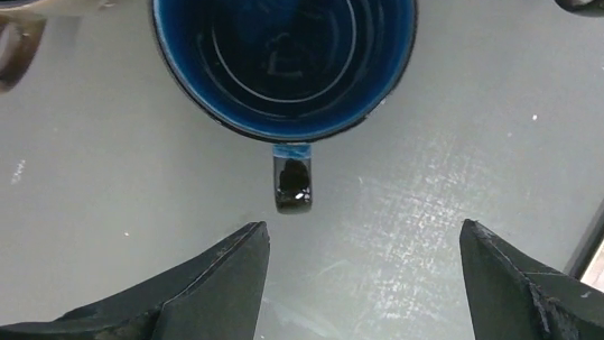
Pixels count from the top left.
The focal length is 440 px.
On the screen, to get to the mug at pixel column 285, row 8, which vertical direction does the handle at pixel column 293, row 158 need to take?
up
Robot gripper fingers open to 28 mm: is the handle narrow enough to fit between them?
yes
